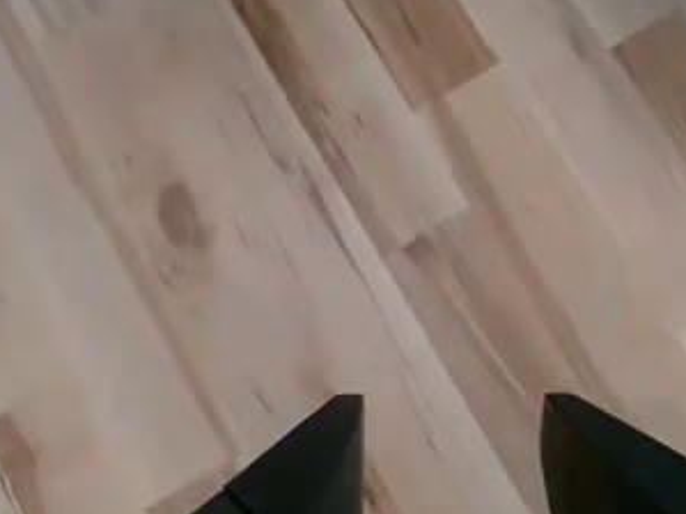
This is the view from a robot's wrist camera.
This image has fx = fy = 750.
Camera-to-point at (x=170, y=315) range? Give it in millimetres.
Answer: 314 millimetres
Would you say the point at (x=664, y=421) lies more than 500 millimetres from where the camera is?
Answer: no
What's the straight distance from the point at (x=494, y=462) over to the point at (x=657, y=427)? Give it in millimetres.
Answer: 66 millimetres
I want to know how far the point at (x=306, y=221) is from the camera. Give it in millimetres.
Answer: 317 millimetres
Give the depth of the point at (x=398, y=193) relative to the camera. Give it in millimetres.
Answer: 316 millimetres
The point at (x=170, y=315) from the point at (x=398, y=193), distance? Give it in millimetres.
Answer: 108 millimetres
